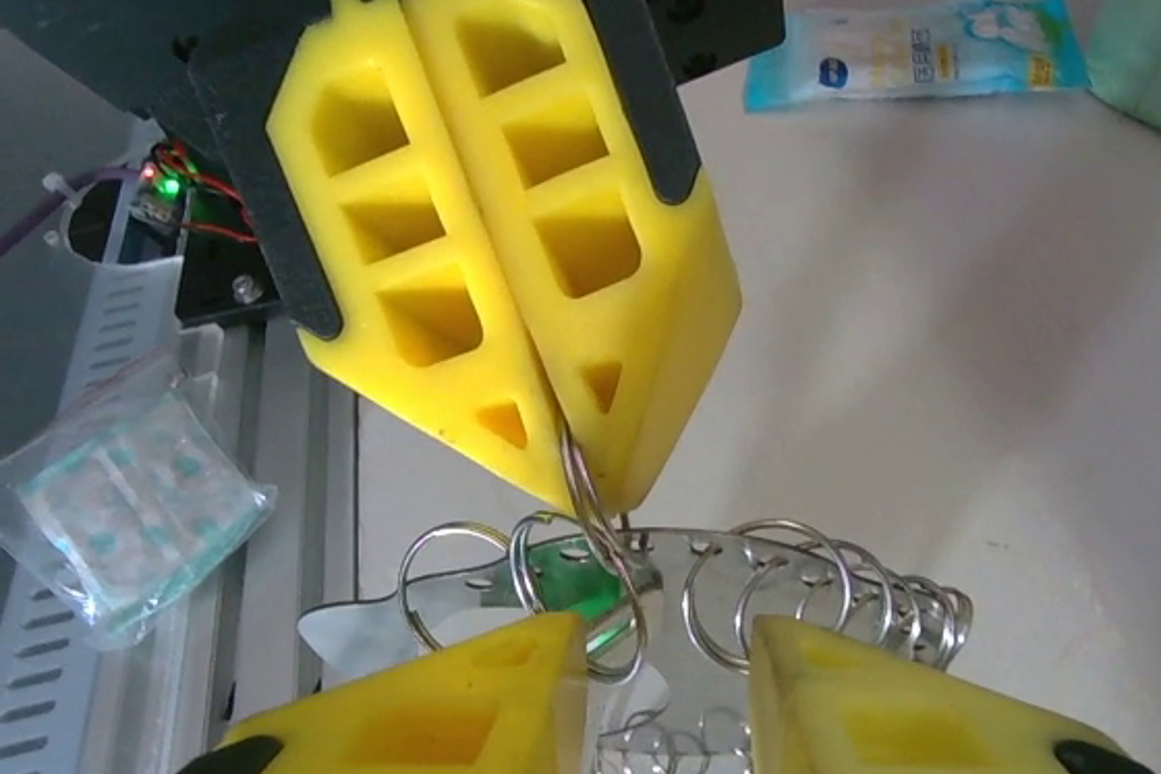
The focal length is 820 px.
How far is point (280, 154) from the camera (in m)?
0.09
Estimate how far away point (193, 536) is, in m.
0.30
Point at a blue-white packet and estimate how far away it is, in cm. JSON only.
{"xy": [979, 44], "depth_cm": 42.9}
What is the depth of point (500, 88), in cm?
9.6
